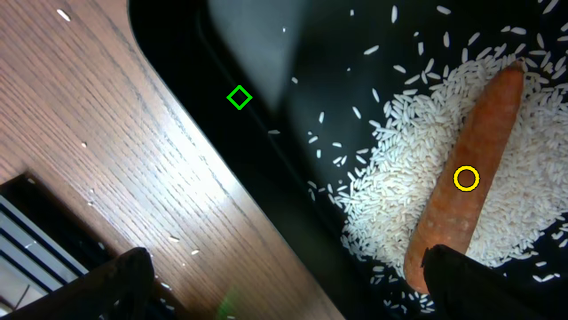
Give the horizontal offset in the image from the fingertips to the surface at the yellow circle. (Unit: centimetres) 9 right
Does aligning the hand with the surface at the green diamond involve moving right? no
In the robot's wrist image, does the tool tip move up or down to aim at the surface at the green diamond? up
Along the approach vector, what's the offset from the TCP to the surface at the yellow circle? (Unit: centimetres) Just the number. 5
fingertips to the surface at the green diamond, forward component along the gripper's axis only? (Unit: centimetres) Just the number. 8
